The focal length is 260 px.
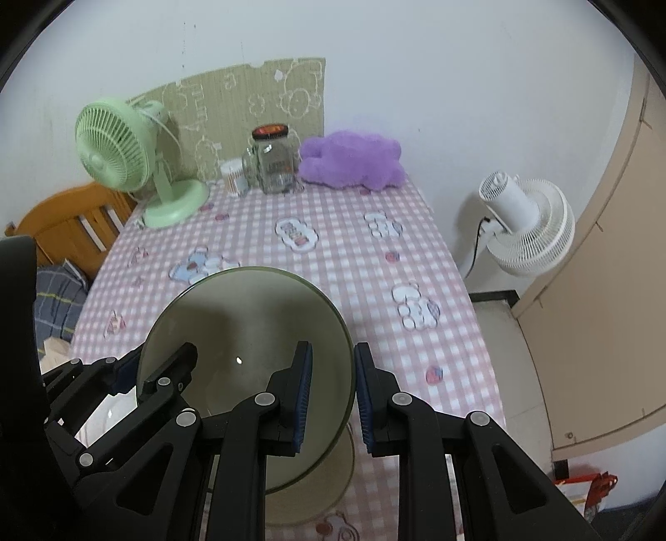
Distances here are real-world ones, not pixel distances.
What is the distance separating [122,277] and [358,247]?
45.7 cm

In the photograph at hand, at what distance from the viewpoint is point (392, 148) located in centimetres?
49.0

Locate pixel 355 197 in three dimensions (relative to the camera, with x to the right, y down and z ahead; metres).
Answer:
(0.051, -0.183, 0.510)

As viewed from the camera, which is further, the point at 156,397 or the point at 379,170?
the point at 379,170

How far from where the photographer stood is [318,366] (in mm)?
135

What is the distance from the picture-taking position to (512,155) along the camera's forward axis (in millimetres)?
546

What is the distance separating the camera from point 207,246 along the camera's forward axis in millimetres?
424

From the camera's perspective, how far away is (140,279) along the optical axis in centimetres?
37.8

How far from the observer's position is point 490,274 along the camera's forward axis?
103.9cm

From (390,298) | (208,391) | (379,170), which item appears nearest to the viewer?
(208,391)

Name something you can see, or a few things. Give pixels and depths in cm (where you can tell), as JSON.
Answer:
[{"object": "beige dish", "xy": [329, 479]}, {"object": "white floor fan", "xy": [525, 220], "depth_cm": 48.3}]

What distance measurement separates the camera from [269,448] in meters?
0.06

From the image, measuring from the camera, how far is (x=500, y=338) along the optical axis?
1095mm

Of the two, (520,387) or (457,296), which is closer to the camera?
(457,296)

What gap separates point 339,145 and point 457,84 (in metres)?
0.34

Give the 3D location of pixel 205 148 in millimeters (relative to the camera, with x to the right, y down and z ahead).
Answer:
(-302, -331, 503)

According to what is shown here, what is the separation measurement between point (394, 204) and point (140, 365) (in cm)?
50.3

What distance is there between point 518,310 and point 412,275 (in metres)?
1.17
